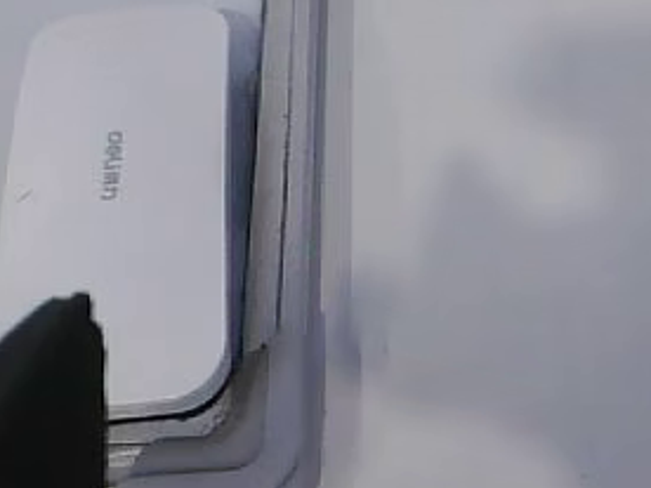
Distance between the surface at (x=175, y=411) and the eraser seen at (x=119, y=208) please
(A) 4.1 cm (B) 6.0 cm
B
Give me the range from the camera to the surface at (x=491, y=22).
(A) 39.4 cm (B) 184.0 cm (C) 85.1 cm
A
How far off is the eraser seen at (x=119, y=208) from whoever took this picture?
(A) 32.7 cm (B) 15.3 cm
A
How far away does the surface at (x=135, y=62) sit from the point where this was shot?
(A) 17.1 cm (B) 35.5 cm (C) 51.1 cm (D) 24.6 cm
B
